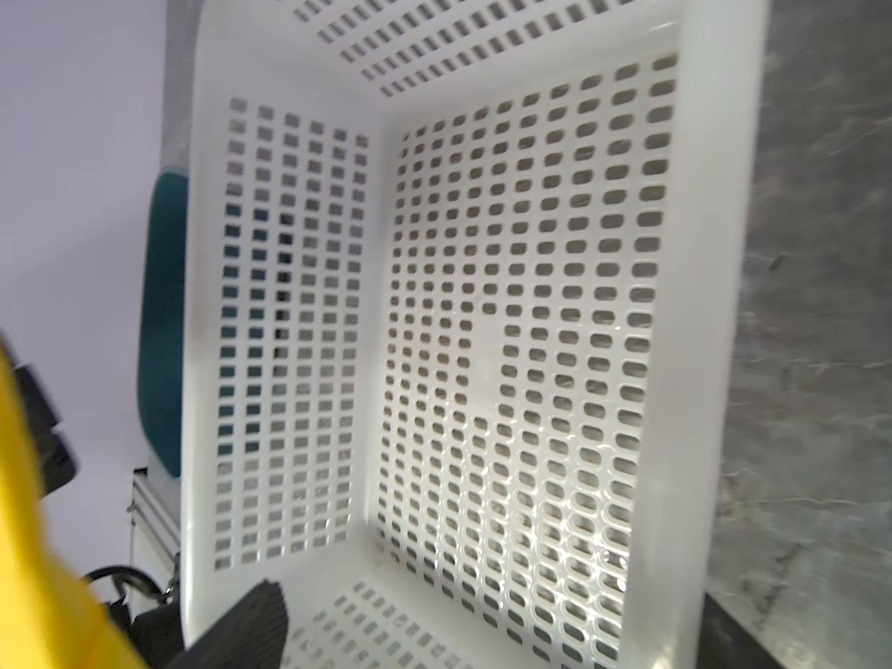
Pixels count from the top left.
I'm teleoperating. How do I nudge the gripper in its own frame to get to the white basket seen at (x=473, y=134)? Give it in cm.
0.3 to the right / 7.3 up / 20.1 forward
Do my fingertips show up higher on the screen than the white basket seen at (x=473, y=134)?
Nope
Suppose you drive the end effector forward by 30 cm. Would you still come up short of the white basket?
Nope
